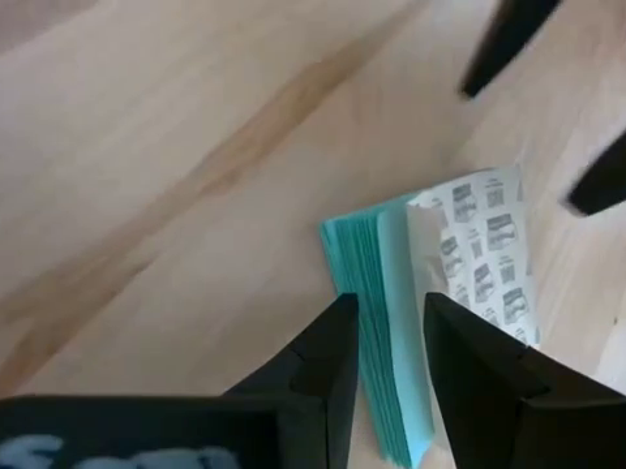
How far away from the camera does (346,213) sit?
0.403ft

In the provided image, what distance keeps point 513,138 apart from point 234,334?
138mm

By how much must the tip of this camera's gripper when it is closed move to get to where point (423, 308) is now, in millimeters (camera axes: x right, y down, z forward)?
(11, 2, 9)

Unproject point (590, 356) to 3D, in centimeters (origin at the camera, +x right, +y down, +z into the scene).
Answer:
(13.6, 6.0, 19.4)

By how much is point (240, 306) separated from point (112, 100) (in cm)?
5.4

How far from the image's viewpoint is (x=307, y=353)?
0.07 meters

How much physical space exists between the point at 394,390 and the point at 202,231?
6.5 cm

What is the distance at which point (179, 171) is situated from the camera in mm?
99

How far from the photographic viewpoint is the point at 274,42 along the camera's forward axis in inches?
4.47

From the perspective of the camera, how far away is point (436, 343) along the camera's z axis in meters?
0.09

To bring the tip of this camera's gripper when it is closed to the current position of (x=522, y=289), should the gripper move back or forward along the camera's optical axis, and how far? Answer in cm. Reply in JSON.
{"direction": "forward", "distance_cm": 4.6}

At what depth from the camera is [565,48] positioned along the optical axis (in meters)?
0.20

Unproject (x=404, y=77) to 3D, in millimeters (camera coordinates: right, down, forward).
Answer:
(31, -52, 138)

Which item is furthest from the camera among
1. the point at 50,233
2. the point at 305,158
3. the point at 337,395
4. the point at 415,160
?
the point at 415,160

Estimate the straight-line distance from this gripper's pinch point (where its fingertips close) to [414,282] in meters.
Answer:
0.01

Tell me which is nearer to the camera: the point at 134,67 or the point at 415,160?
the point at 134,67

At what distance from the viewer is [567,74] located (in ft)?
0.64

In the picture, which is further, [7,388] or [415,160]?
[415,160]

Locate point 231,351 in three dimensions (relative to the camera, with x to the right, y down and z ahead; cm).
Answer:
(-1.9, 2.8, 10.3)

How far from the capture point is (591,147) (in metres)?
0.21

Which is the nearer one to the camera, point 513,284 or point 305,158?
point 305,158

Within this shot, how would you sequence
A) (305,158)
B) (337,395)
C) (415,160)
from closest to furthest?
(337,395)
(305,158)
(415,160)

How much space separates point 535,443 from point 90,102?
100 mm

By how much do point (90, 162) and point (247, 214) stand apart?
3.5cm

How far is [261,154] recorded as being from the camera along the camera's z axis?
0.361 ft

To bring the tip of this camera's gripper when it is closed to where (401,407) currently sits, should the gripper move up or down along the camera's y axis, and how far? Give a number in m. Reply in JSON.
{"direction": "down", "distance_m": 0.028}
